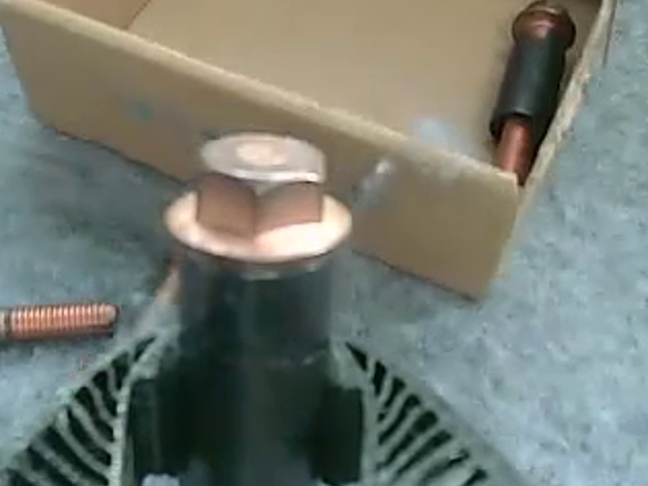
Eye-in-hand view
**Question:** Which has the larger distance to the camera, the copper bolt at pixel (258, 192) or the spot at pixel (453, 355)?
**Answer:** spot at pixel (453, 355)

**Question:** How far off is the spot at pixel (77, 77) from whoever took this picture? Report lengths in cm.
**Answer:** 25.7

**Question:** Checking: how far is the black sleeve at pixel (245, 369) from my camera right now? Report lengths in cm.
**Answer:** 10.6

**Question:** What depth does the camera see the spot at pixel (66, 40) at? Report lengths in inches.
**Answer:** 9.7

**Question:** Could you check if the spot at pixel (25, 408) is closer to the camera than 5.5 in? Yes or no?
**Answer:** No.

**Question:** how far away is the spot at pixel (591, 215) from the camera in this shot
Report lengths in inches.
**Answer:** 10.7

